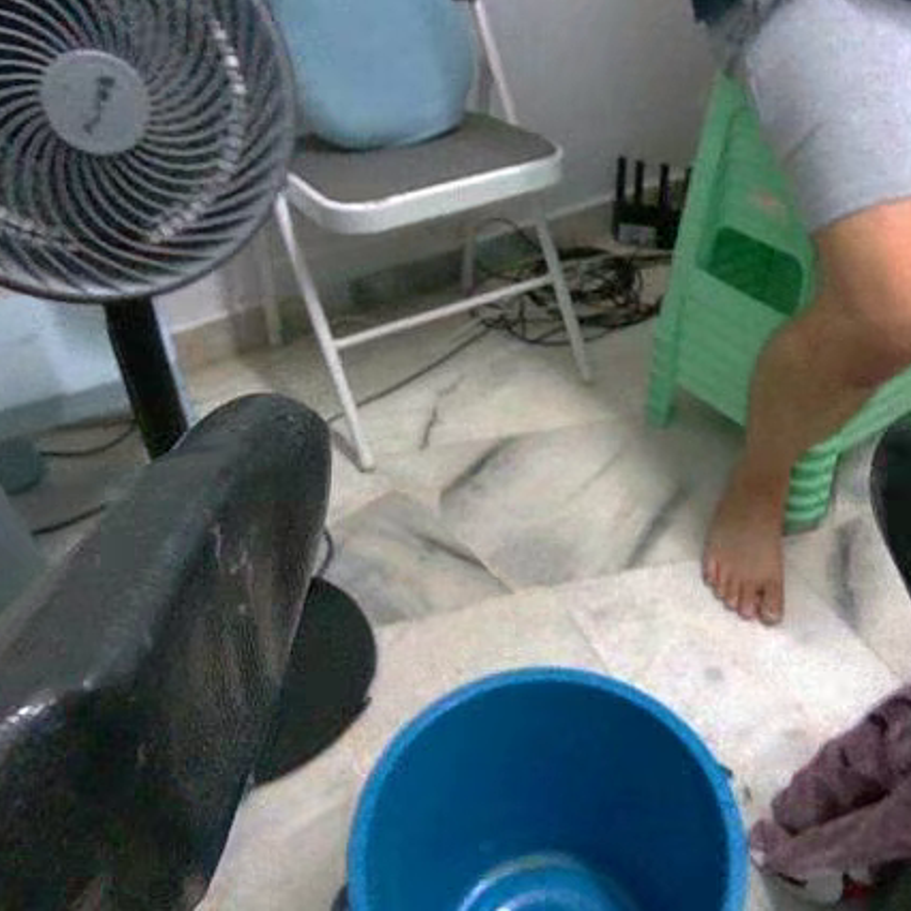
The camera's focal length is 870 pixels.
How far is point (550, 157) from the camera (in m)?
1.208
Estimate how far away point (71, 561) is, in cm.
6.3
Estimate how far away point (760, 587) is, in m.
1.046
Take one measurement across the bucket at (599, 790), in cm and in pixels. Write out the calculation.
Real size ≈ 25.9 cm
Edges: (364, 790), (730, 790)
Size in pixels = 730 - 364 = 366 px
